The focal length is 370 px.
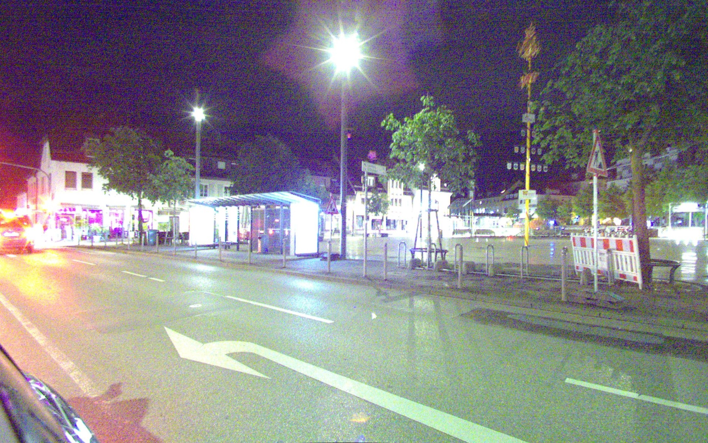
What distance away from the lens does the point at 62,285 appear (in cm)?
890

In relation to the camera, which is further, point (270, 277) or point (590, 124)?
point (270, 277)

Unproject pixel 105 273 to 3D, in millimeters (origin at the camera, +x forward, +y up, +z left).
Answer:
(11161, -1564, 7378)

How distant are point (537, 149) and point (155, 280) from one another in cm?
2273

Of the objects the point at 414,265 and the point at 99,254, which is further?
the point at 99,254

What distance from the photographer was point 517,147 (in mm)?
22848

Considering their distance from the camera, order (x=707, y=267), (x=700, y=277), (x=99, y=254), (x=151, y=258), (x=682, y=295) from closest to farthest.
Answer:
1. (x=682, y=295)
2. (x=700, y=277)
3. (x=707, y=267)
4. (x=151, y=258)
5. (x=99, y=254)

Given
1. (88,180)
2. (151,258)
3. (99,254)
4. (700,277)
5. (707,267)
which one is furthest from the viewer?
(88,180)

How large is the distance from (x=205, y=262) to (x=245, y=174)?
2206cm

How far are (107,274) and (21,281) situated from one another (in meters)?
1.90

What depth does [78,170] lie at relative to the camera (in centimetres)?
3326

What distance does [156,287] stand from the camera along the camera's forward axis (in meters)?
8.58

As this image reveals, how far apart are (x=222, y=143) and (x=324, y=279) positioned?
4032 cm

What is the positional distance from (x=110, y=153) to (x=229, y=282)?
22.4m

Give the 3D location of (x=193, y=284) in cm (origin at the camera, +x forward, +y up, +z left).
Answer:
(899, -151, 380)

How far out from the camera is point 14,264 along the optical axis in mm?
14236

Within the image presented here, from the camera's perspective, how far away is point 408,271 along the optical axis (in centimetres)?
1076

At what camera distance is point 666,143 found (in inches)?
346

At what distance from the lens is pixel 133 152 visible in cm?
2577

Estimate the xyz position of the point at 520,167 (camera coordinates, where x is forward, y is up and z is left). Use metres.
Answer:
(22.86, 3.19, -10.70)

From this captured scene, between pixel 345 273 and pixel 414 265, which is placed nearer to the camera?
pixel 345 273

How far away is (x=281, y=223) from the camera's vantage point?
1695cm

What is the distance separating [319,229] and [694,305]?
461 inches
